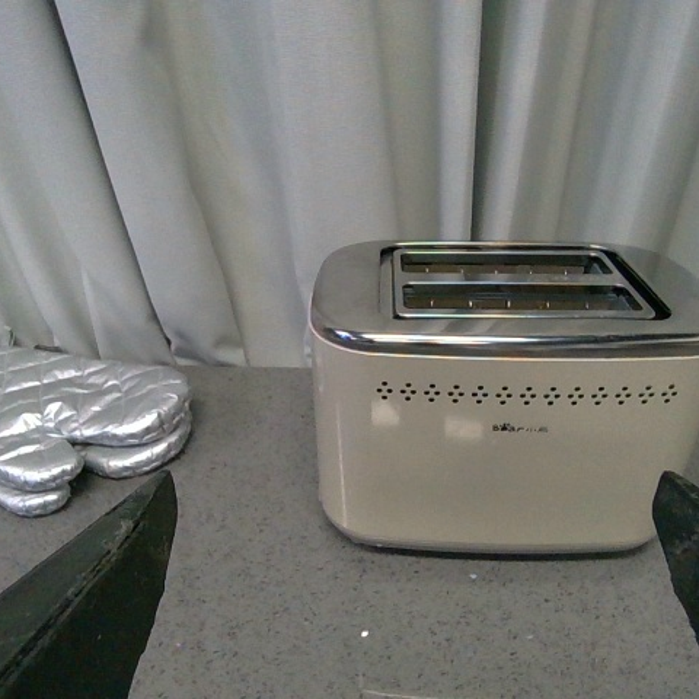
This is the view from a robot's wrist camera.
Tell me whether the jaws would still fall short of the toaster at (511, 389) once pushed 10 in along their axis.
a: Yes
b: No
b
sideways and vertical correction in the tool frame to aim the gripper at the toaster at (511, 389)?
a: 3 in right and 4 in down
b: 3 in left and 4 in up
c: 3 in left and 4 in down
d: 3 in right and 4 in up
a
